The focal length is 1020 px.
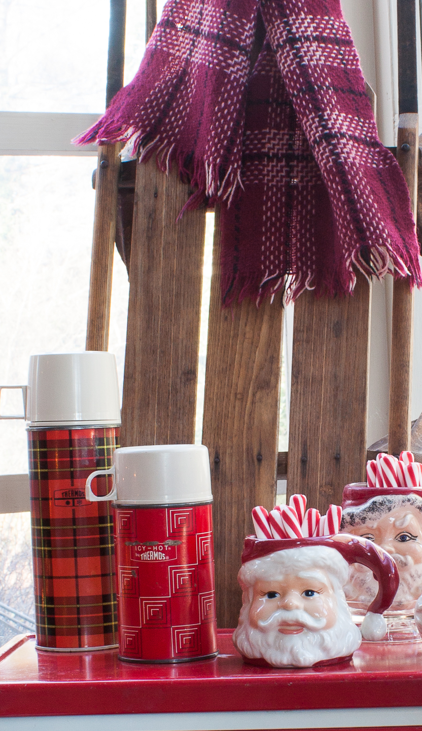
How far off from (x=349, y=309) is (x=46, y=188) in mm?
450

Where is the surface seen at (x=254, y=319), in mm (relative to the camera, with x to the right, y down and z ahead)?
(51, -52, 1172)

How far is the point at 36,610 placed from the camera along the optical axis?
3.07ft

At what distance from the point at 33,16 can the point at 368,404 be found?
2.17ft

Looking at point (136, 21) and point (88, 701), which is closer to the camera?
point (88, 701)

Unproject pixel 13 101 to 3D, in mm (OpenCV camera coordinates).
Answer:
(-253, -339, 1358)

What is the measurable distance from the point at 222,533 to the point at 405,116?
1.70 ft

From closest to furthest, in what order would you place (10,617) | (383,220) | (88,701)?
(88,701) → (383,220) → (10,617)

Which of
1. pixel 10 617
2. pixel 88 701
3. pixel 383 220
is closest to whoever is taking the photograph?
pixel 88 701

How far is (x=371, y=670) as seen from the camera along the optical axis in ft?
2.65

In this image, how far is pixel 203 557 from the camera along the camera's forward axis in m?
0.88

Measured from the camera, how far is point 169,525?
85cm

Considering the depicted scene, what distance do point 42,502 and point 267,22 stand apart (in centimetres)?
59

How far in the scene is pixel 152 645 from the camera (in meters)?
0.86

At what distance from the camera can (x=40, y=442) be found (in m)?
0.94

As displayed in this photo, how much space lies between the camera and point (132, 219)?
1.23 meters

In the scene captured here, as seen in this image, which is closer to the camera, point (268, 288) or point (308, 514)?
point (308, 514)

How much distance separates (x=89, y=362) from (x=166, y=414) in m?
0.23

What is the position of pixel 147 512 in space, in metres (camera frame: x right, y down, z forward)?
(-0.05, 0.12, 0.85)

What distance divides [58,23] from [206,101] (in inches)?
13.8

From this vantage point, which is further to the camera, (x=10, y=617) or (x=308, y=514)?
(x=10, y=617)

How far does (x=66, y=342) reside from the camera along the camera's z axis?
1359 millimetres

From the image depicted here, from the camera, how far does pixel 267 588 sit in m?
0.84
